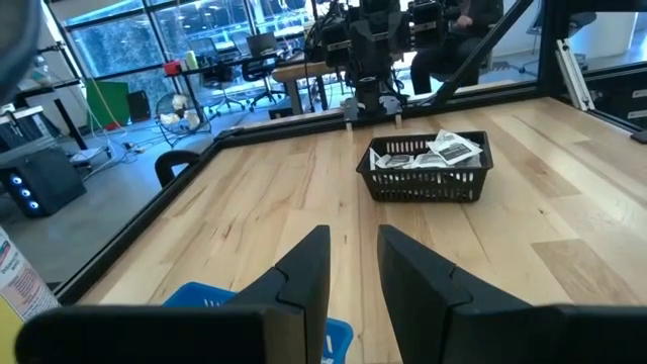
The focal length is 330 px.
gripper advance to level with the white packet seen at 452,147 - 13.0in
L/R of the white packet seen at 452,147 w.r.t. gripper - right
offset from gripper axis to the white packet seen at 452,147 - right by 6.2in / down by 1.8in
